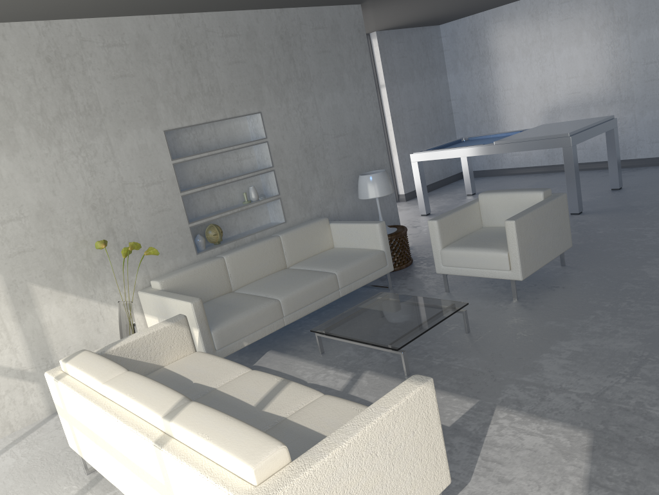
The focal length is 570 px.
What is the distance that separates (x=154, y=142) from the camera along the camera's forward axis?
14.0ft

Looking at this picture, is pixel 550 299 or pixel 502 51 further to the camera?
pixel 502 51

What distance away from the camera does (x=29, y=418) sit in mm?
3748

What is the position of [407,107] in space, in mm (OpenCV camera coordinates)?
(1188, -2127, 8672)

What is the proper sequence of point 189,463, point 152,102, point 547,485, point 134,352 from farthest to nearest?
point 152,102, point 134,352, point 547,485, point 189,463

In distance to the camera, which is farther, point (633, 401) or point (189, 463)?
point (633, 401)

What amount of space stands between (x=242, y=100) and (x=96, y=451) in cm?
308

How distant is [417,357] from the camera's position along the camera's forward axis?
11.6ft

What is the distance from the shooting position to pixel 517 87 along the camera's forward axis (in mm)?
8518

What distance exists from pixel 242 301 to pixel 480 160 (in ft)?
20.9

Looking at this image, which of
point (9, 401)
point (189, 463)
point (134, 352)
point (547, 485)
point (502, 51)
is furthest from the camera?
point (502, 51)

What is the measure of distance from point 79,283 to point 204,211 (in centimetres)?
124

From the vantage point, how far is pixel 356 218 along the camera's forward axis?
18.7 ft

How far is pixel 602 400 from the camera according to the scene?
2700 millimetres

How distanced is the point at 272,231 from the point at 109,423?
2877 millimetres

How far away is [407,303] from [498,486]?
1757 mm

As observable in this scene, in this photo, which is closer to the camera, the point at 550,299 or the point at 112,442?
the point at 112,442

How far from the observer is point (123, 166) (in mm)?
4107

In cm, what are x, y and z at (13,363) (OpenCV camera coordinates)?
(-203, 74, 367)

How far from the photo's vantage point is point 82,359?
2785 mm

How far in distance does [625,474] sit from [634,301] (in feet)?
5.75

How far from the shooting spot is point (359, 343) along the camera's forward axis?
3.55 meters

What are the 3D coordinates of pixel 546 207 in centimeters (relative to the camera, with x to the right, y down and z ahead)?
(159, -29, 418)
